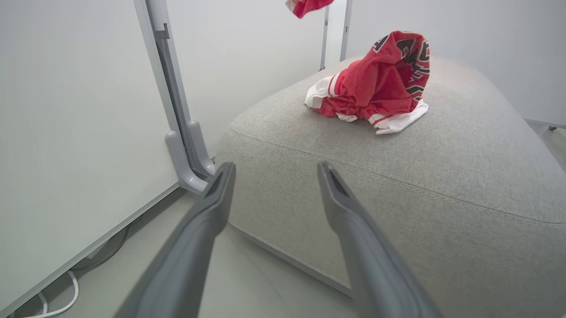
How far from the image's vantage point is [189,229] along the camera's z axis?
6.9 centimetres

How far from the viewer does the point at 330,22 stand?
125.0 centimetres

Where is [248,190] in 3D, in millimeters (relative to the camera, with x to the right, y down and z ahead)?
(-64, 67, 388)

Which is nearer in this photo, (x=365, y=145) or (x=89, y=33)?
(x=365, y=145)

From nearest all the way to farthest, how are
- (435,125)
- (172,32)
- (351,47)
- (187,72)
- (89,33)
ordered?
(435,125) → (89,33) → (172,32) → (187,72) → (351,47)

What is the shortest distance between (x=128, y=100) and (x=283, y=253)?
0.476 meters

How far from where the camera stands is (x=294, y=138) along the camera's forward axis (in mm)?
344

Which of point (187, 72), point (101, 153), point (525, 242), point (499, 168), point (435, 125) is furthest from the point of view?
point (187, 72)

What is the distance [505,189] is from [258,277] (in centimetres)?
47.7

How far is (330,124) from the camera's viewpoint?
13.81 inches

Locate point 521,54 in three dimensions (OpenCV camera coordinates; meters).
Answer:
(0.993, -0.415, 0.847)

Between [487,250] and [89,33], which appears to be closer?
[487,250]

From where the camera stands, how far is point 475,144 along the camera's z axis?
0.286m

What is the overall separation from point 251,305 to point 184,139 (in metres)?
0.479

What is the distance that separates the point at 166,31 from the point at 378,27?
1.044 meters

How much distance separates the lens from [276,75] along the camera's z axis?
3.240ft

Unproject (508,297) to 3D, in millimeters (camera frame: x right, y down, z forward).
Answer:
(251, 162, 224)

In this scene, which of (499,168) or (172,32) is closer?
(499,168)

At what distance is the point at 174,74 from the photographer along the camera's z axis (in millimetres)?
563

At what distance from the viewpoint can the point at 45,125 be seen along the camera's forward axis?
360mm

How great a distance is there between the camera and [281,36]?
0.935 meters

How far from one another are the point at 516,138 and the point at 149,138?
72.5 centimetres

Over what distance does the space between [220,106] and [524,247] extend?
29.74 inches
